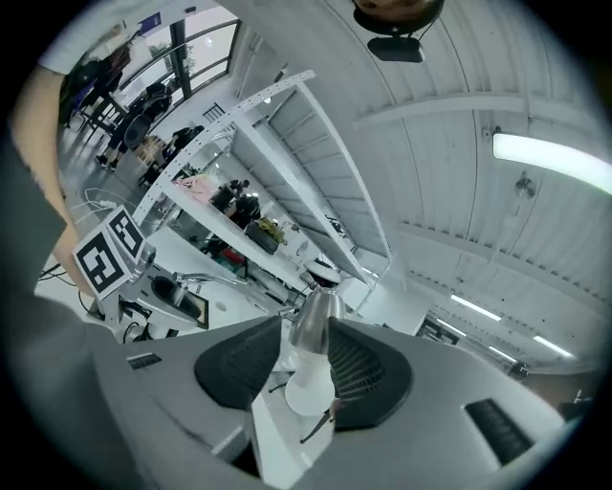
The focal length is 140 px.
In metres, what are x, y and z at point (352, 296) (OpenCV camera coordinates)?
(1.458, 1.646, 4.302)

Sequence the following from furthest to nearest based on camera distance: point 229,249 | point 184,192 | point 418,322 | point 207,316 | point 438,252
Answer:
point 418,322 > point 438,252 > point 229,249 > point 184,192 > point 207,316

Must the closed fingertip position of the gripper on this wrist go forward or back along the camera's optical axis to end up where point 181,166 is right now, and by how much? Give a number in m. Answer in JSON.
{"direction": "forward", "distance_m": 0.312}

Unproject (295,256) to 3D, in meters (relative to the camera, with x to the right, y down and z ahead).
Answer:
(-0.336, 0.383, 4.279)

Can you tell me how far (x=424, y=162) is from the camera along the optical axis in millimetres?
1235

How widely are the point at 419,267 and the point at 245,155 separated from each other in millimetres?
4012

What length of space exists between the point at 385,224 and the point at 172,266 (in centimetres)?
295.5

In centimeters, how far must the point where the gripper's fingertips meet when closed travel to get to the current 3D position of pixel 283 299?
111.8

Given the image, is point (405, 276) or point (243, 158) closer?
point (243, 158)

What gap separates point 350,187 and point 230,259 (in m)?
1.44

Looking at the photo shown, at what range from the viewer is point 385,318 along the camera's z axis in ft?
12.67

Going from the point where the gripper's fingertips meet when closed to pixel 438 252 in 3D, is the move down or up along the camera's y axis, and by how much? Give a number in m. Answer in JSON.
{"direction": "down", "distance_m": 0.096}

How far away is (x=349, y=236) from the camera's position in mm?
1913

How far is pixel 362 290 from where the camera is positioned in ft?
14.26

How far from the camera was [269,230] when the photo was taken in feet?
3.48

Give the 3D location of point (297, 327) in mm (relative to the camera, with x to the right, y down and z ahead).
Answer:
(-7, 70, 112)

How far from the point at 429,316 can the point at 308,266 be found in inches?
210.00

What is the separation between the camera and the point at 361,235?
5.377 ft

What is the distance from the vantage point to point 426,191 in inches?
59.70

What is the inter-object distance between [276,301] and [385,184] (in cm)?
215.2

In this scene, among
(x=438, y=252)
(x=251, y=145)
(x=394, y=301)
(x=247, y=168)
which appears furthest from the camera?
(x=394, y=301)

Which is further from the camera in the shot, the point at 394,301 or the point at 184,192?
the point at 394,301

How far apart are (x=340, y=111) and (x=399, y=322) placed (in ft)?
16.78

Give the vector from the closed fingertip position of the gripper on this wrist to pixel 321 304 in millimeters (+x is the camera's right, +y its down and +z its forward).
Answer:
(21, 0, 14)

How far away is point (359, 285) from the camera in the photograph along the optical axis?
4.38 metres

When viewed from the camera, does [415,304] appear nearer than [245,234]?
No

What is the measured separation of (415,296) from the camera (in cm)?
367.4
